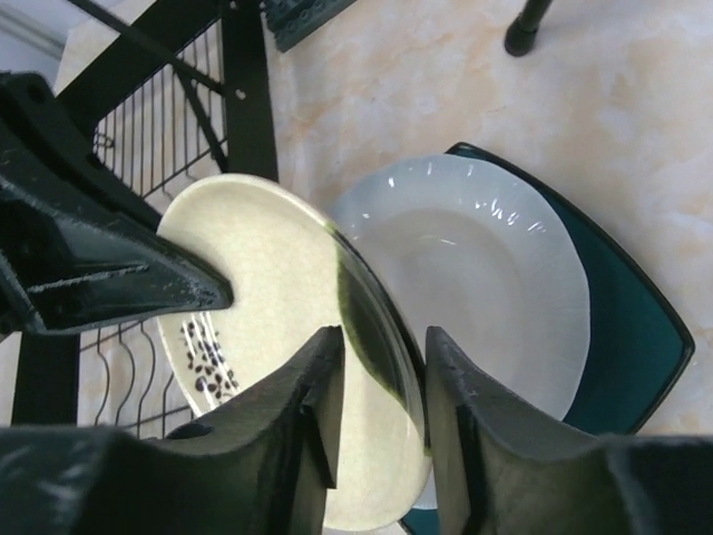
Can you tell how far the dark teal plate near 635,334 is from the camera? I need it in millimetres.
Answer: 208 mm
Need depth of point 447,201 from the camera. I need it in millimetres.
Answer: 263 mm
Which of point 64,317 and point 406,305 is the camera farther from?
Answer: point 406,305
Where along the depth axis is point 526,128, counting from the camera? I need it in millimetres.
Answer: 287 mm
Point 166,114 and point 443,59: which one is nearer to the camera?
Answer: point 443,59
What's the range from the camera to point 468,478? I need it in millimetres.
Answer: 84 mm
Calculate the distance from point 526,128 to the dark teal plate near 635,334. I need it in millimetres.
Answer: 142 mm
